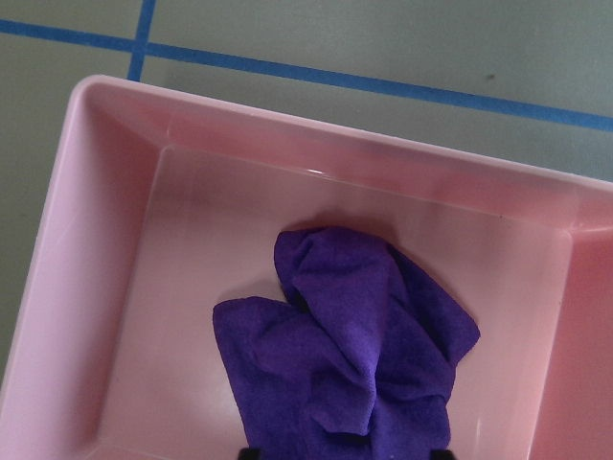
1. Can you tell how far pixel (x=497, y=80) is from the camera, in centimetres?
The range from the camera to pixel (x=497, y=80) is 32.5 cm.
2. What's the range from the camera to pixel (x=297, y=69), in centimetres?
The depth of pixel (x=297, y=69) is 33.1 cm.
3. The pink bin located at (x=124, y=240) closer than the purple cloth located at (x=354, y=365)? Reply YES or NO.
NO
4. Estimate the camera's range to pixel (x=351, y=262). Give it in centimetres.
Pixel (x=351, y=262) sits 28.4 cm from the camera.
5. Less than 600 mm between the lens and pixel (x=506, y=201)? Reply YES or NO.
YES
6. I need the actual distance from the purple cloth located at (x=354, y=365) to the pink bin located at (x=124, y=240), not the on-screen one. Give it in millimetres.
The straight-line distance between the purple cloth located at (x=354, y=365) and the pink bin located at (x=124, y=240) is 176 mm.
